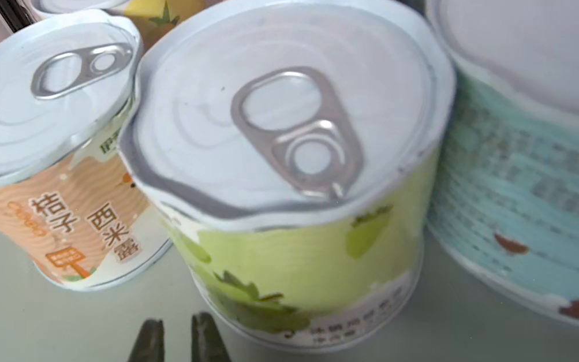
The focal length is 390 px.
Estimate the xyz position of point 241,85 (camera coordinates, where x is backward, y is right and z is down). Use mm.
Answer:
(-94, -12, -22)

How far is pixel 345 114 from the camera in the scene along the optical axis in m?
0.085

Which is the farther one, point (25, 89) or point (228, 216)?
point (25, 89)

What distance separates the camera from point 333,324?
10.8 cm

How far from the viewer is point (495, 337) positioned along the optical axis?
0.397 feet

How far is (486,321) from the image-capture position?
0.123 m

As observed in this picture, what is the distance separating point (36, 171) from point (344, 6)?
3.53 inches

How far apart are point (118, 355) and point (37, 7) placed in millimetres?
133

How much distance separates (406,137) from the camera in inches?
3.18

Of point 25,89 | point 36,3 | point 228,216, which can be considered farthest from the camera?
point 36,3

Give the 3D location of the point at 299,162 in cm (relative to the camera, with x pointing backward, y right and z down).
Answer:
(-8.0, 0.1, -0.4)

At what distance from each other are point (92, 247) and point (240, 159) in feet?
0.217

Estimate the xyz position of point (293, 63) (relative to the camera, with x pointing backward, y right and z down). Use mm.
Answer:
(-96, 1, -27)

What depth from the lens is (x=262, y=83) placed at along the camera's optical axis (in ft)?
0.303

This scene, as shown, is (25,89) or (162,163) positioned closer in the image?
(162,163)

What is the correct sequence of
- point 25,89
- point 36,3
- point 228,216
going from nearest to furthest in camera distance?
point 228,216
point 25,89
point 36,3

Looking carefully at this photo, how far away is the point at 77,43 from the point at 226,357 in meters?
0.101

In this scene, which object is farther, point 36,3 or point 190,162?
point 36,3

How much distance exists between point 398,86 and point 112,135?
0.070 metres

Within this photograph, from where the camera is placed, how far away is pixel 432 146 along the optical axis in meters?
0.080

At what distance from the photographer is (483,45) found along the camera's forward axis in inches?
3.61

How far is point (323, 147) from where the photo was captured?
82 millimetres

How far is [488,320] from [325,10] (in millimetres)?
84
